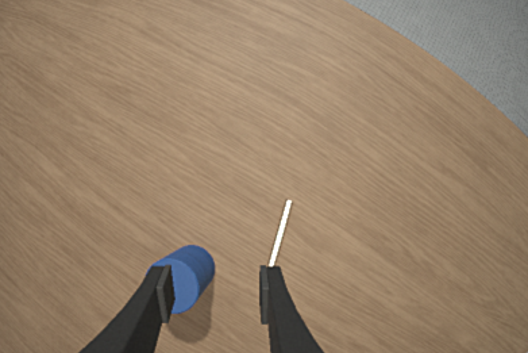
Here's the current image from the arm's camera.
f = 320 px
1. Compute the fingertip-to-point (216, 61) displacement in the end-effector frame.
left 1.4 centimetres, then up 9.9 centimetres, then forward 21.5 centimetres
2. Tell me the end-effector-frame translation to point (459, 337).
right 24.1 centimetres, then down 15.9 centimetres, then forward 10.6 centimetres
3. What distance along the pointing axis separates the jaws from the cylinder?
9.7 centimetres
